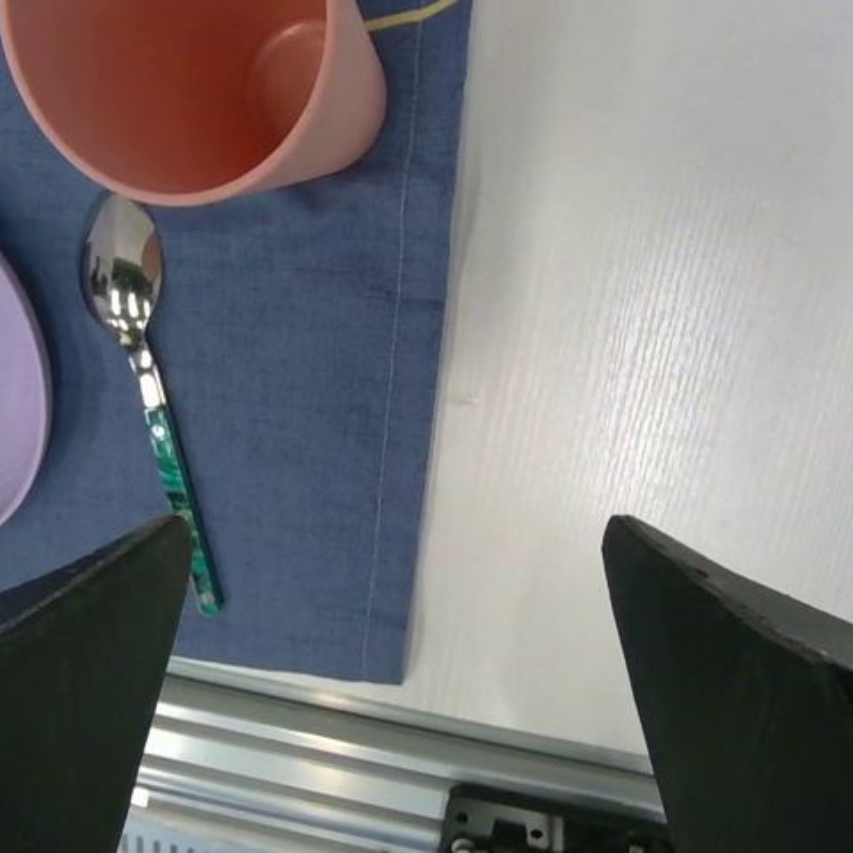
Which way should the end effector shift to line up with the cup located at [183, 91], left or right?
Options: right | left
left
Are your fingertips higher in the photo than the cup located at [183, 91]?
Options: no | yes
no
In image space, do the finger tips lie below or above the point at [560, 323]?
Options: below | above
below
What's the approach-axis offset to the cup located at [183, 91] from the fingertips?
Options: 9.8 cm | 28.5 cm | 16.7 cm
16.7 cm
